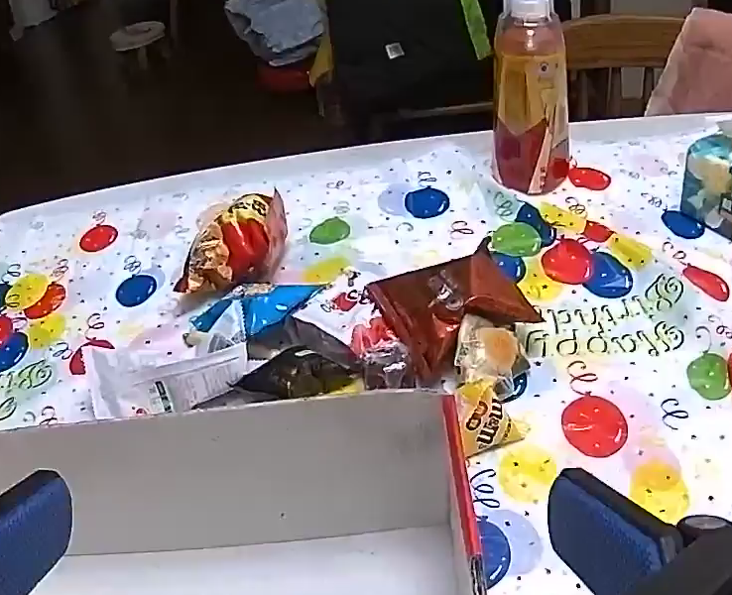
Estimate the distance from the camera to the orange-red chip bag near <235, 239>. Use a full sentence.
The camera is separated from the orange-red chip bag near <235, 239> by 581 millimetres.

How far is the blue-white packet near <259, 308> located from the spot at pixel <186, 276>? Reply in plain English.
Straight-line distance, the blue-white packet near <259, 308> to the spot at pixel <186, 276>: 90 millimetres.

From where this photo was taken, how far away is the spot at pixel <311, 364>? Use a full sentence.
The spot at pixel <311, 364> is at a depth of 500 millimetres.

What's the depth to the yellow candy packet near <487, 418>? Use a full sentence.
The estimated depth of the yellow candy packet near <487, 418> from the camera is 446 millimetres.

